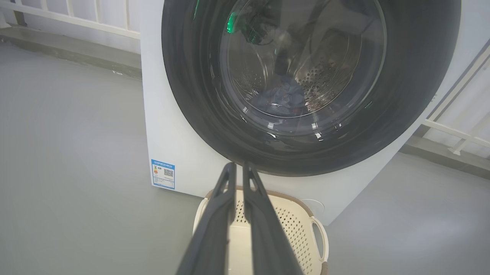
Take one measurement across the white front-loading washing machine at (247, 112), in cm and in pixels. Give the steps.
Real size ≈ 61.0 cm
Edges: (145, 112), (429, 112)
Apparent size = 429 - 145 = 284 px
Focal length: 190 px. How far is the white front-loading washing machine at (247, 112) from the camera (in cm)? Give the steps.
Depth = focal length × real size / apparent size = 190 × 61.0 / 284 = 40.8 cm
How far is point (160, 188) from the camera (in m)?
0.605
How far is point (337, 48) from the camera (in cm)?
34.8
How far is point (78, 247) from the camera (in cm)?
41.9
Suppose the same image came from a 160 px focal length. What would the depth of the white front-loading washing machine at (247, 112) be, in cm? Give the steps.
Depth = focal length × real size / apparent size = 160 × 61.0 / 284 = 34.4 cm
